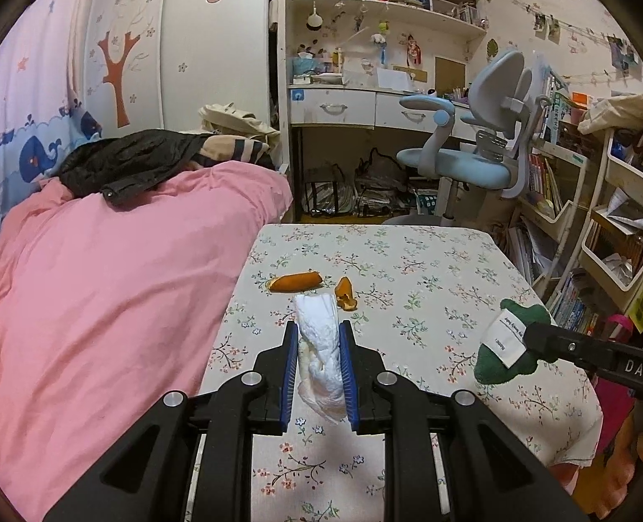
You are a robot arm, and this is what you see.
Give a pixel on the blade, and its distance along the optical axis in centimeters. blade not found
What is the distance between the camera and the black jacket at column 126, row 164? (Unit: centimeters) Number only. 60.4
At which pixel can you see the white label, and how far away, in centimeters? column 505, row 342, 13.0 centimetres
What's the range from the camera to the crumpled white tissue? (Unit: centimeters) Number only. 10.6
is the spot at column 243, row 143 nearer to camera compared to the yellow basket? no yellow basket in view
Estimate the camera's range to the spot at column 434, row 339. (Unit: centimeters) Number only. 28.3
